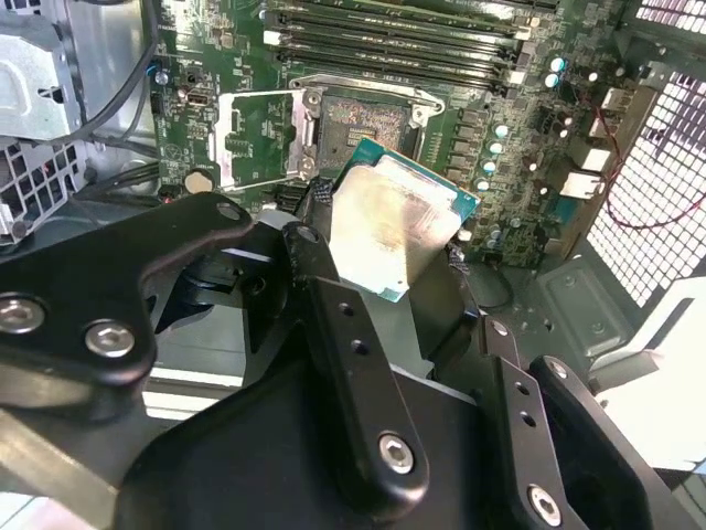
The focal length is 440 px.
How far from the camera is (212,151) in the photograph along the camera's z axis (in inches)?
12.15

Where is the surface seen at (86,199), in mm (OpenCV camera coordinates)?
(-205, -49, 337)

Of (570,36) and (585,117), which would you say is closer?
(570,36)

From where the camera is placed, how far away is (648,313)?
0.235 m

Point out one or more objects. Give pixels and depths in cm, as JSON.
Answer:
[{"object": "flat square silver-topped cpu", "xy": [393, 225], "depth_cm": 14.5}]

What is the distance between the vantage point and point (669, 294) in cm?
20.8

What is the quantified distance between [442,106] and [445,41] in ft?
0.130

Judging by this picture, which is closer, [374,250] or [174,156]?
[374,250]

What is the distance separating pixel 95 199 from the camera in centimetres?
34.4

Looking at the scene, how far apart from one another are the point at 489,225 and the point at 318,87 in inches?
6.48

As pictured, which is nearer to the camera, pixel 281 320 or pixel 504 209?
pixel 281 320

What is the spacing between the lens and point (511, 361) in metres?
0.106

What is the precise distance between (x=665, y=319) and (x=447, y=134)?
0.170 meters

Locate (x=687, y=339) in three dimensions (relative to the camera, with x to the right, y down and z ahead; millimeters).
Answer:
(174, 40, 224)

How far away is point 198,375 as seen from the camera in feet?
0.742

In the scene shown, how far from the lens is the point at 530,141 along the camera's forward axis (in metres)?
0.302

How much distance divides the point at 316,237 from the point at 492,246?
0.261 m

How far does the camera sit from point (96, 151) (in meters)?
0.329
